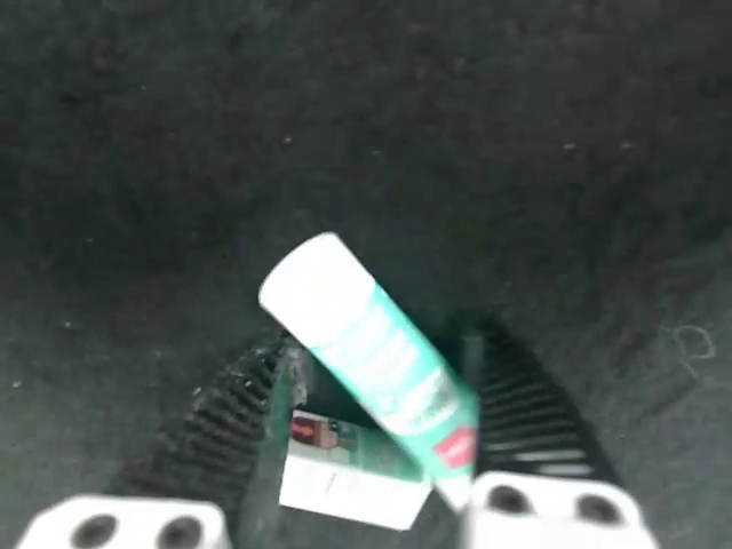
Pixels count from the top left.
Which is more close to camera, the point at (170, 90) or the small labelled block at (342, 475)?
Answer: the point at (170, 90)
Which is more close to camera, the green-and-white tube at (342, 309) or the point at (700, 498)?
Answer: the green-and-white tube at (342, 309)
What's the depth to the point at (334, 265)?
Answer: 11.4 cm
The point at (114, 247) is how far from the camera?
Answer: 11.4 cm
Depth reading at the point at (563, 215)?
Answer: 11.3 cm
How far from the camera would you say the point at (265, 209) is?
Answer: 11.1 cm
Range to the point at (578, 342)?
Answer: 12.6 cm
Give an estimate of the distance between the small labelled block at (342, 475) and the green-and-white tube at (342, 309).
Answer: 4.1 cm
